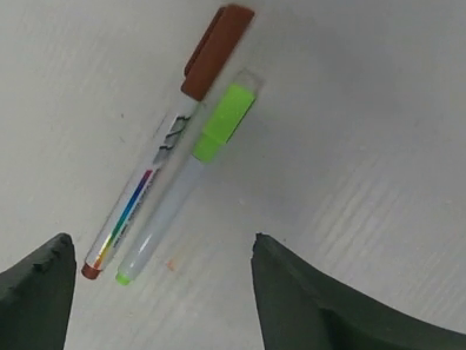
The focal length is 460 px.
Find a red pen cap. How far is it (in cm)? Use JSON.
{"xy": [231, 21], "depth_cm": 18.5}
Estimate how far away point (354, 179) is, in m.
0.20
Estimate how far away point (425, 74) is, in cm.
18.2
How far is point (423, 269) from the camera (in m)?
0.20
